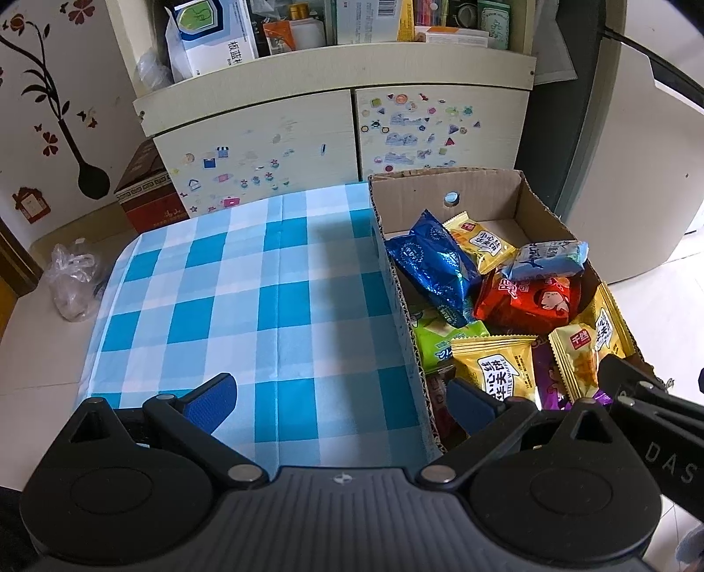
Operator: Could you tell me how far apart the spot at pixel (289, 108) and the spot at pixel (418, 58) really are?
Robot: 0.173 m
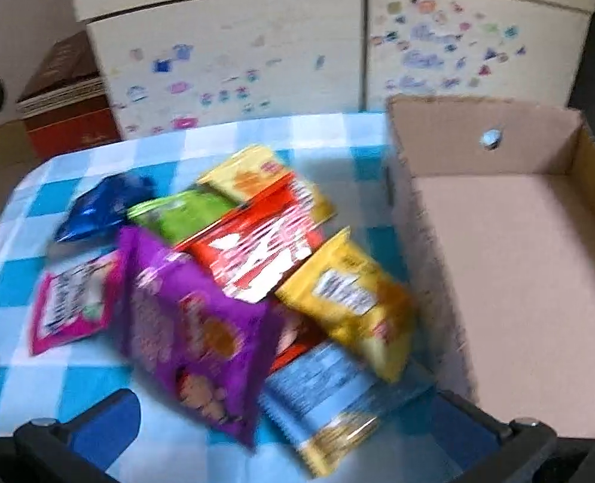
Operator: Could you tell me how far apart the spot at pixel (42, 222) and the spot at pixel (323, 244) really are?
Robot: 0.282 m
